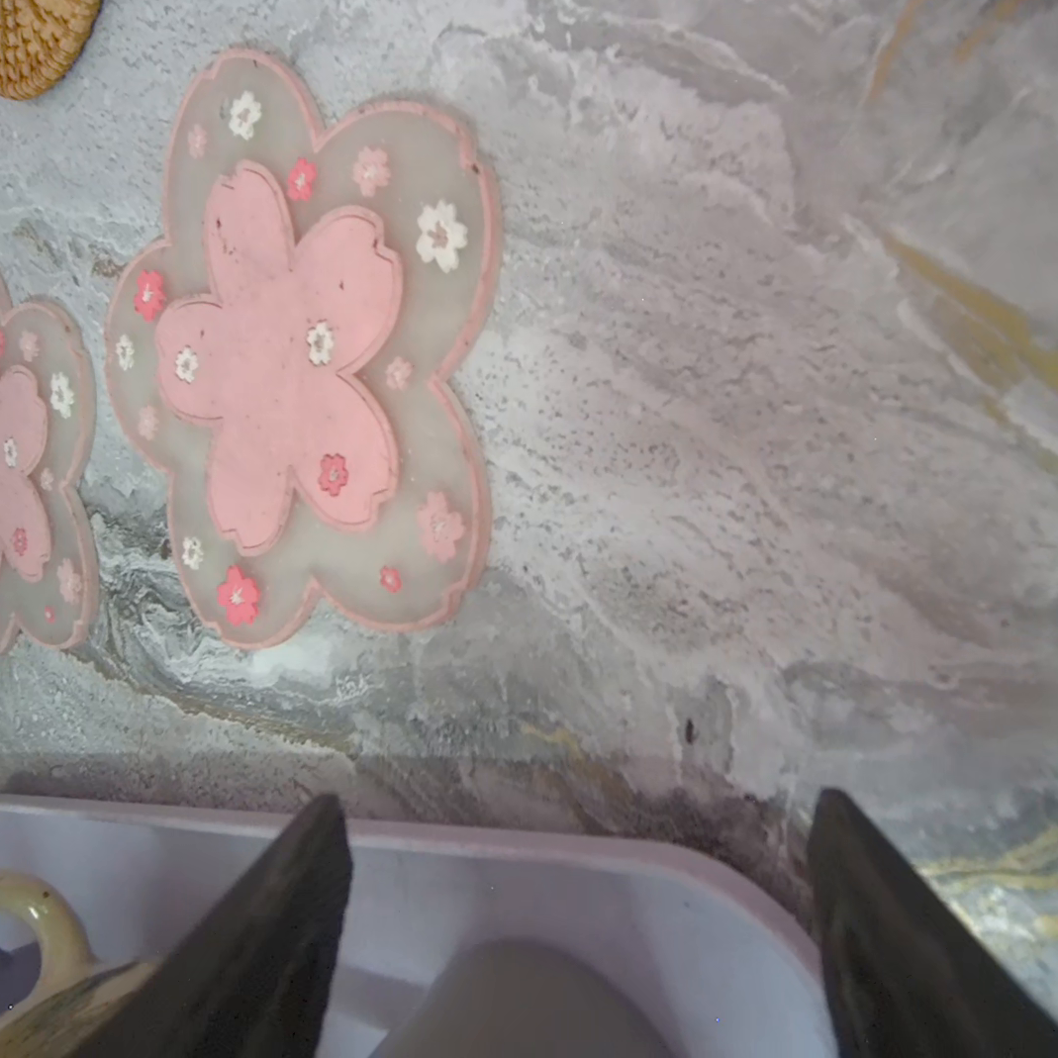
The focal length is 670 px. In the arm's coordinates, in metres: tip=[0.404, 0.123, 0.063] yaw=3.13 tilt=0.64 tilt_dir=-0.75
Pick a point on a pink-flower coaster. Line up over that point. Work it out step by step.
Pink-flower coaster: at (293, 326)
Where the gripper would land: (678, 702)
Offset right in the picture ≈ -0.105 m
Offset up in the picture ≈ 0.077 m
Picture right, in the arm's axes = (cos(yaw), sin(yaw)) = (cos(3.13), sin(3.13)) = (-1.000, 0.012)
Picture up, in the arm's axes = (-sin(yaw), cos(yaw)) = (-0.012, -1.000)
Move = offset right · picture right + offset up · picture up = -0.105 · (-1.000, 0.012) + 0.077 · (-0.012, -1.000) = (0.104, -0.078) m
New position = tip + move = (0.404, 0.123) + (0.104, -0.078) = (0.508, 0.045) m
Length of the move = √(0.104² + (-0.078)²) = 0.130 m
Lined up already (within 0.02 m)? 0.130 ≥ 0.02, so no
